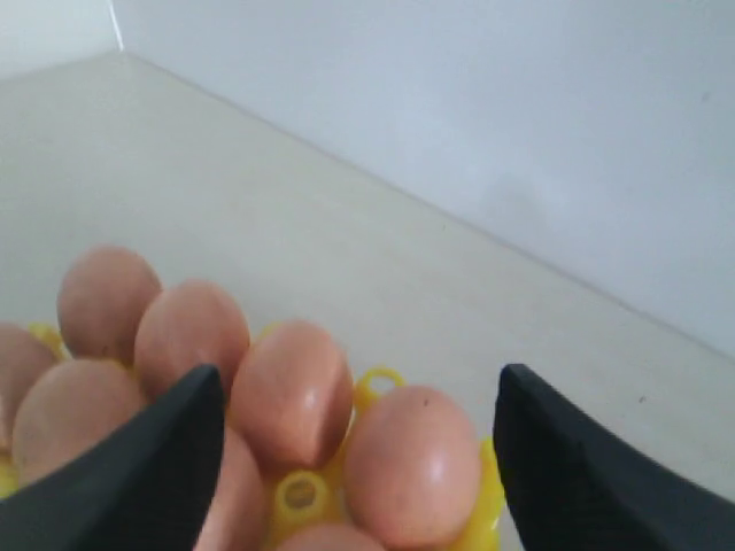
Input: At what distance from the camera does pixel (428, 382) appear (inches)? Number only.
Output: 10.6
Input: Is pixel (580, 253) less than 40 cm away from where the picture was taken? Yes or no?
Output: yes
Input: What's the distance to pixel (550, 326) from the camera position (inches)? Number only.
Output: 11.6
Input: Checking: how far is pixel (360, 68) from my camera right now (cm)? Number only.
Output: 37.8
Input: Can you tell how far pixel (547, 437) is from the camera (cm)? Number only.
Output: 9.3
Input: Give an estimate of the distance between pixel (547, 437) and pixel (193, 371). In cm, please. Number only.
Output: 6.7
